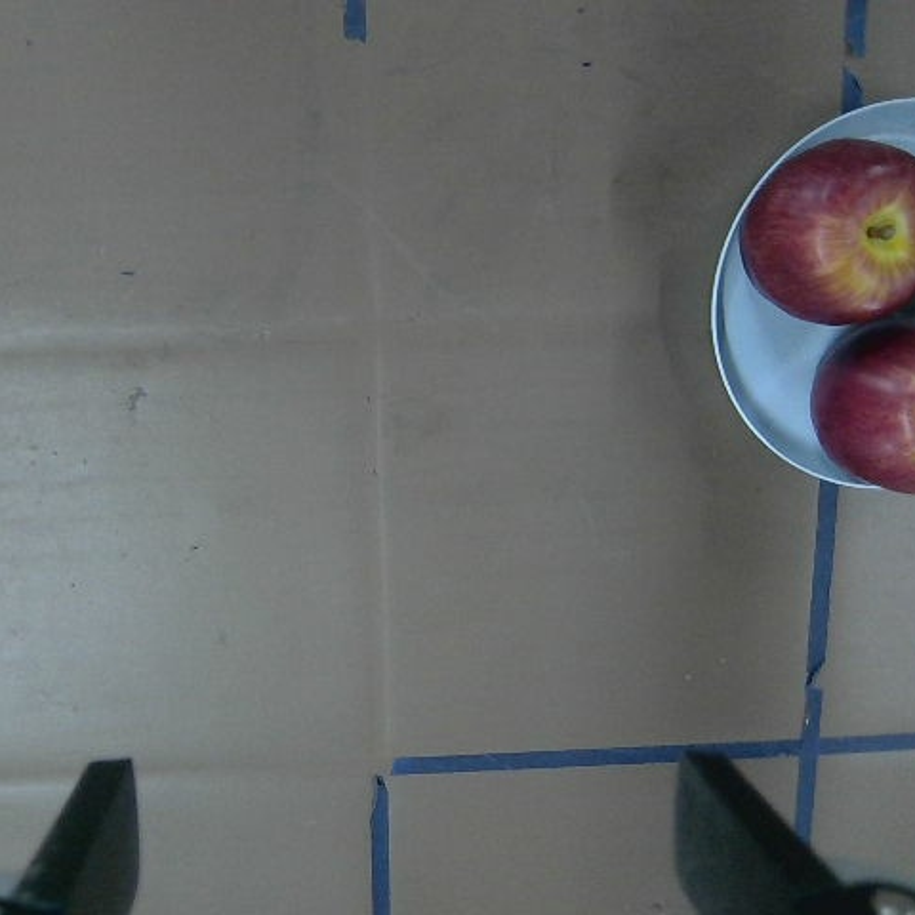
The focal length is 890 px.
By how much, and which way, is the apple at (841, 227) off to the side of the gripper? Reply in plain English.
The TCP must translate sideways to align with the apple at (841, 227), by 0.195 m right.

What is the projected distance from the fingertips to the apple at (841, 227) along the approach direction? Reply in plain English.
In the gripper's forward direction, the gap from the tips to the apple at (841, 227) measures 0.220 m.

wrist camera: gripper needs up or down to point at the apple at (841, 227)? Reply in plain English.
For the jaws to point directly at the apple at (841, 227), the camera frame direction is up.

